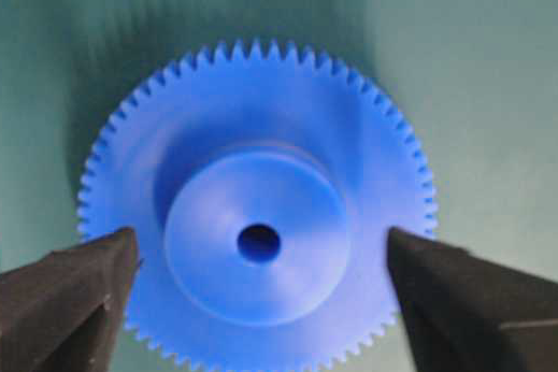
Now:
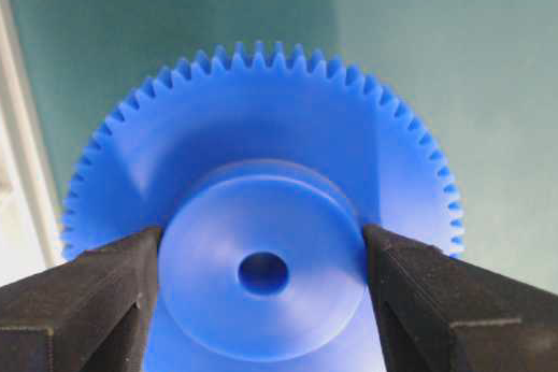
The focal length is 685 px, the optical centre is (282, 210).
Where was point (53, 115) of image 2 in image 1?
out of view
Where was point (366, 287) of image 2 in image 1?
moved
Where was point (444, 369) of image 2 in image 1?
on the gripper
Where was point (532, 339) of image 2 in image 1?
on the gripper
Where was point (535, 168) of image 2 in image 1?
out of view
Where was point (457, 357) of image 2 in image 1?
on the gripper
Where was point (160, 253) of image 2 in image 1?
moved
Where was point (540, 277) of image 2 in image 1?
out of view
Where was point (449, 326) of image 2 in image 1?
on the gripper
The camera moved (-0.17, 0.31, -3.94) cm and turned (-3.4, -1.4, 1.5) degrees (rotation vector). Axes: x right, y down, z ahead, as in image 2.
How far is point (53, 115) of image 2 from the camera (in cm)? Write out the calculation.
Match in image 1: out of view, so can't triangulate
Estimated depth ≈ 23.6 cm
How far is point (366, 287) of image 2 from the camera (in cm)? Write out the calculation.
Match in image 1: it moved, so can't triangulate
Estimated depth ≈ 15.8 cm
